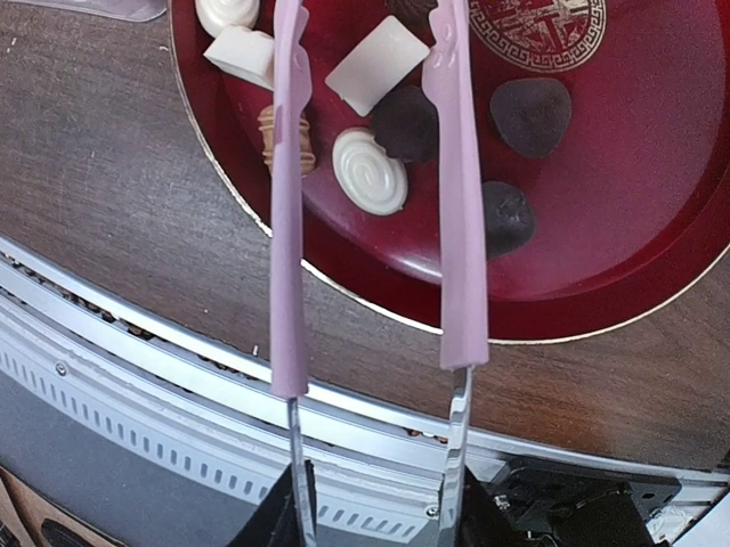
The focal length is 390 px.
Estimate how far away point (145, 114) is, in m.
0.154
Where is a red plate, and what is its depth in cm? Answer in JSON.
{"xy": [630, 199], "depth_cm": 15.8}
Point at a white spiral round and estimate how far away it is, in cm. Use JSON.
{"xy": [373, 179], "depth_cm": 14.7}
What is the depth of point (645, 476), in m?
0.230
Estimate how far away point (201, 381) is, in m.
0.204
